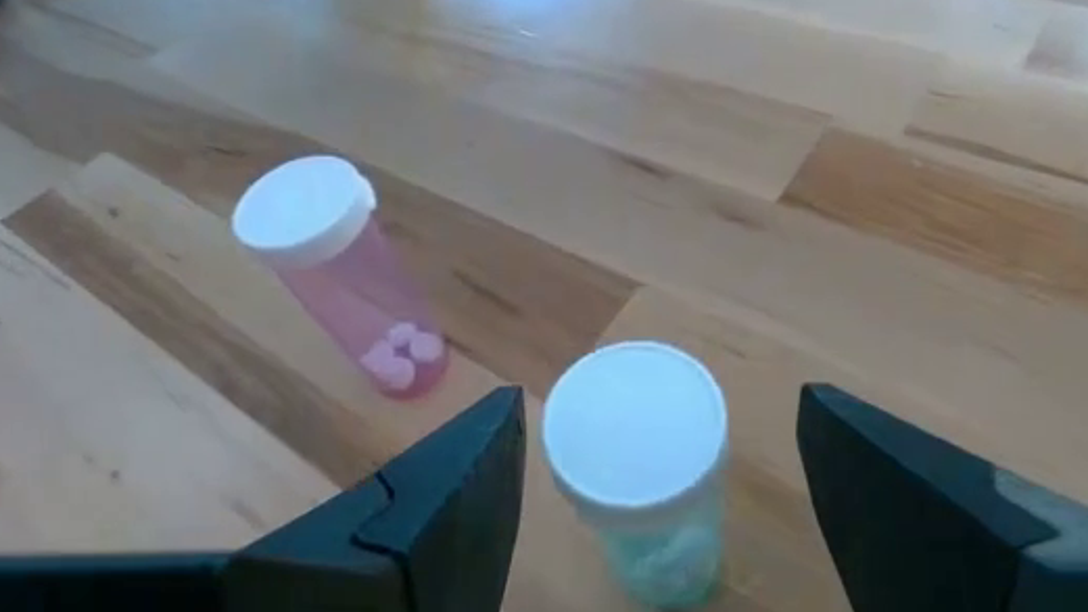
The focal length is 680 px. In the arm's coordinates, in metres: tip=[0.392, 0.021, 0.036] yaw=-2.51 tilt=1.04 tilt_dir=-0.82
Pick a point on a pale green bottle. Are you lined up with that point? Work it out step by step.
Pale green bottle: at (648, 481)
Spot straight below the gripper: (674, 411)
Offset right in the image ≈ -0.002 m
Offset up in the image ≈ -0.017 m
Image right, in the arm's axes = (cos(yaw), sin(yaw)) = (cos(-2.51), sin(-2.51)) = (-0.807, -0.590)
Image up, in the arm's axes = (-sin(yaw), cos(yaw)) = (0.590, -0.807)
Move = offset right × image right + offset up × image up = -0.002 × (-0.807, -0.590) + (-0.017) × (0.590, -0.807) = (-0.008, 0.015) m
Goal = tip + move = (0.392, 0.021) + (-0.008, 0.015) = (0.384, 0.036) m
Distance to move = √((-0.008)² + 0.015²) = 0.017 m
Lined up (within 0.02 m)? 0.017 < 0.02, so yes
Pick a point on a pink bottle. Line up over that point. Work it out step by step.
Pink bottle: at (347, 280)
Spot straight below the gripper: (674, 411)
Offset right in the image ≈ -0.066 m
Offset up in the image ≈ 0.037 m
Image right, in the arm's axes = (cos(yaw), sin(yaw)) = (cos(-2.51), sin(-2.51)) = (-0.807, -0.590)
Image up, in the arm's axes = (-sin(yaw), cos(yaw)) = (0.590, -0.807)
Move = offset right × image right + offset up × image up = -0.066 × (-0.807, -0.590) + 0.037 × (0.590, -0.807) = (0.075, 0.009) m
Goal = tip + move = (0.392, 0.021) + (0.075, 0.009) = (0.467, 0.030) m
Distance to move = √(0.075² + 0.009²) = 0.076 m
Lined up before moving (within 0.02 m)? 0.076 ≥ 0.02, so no
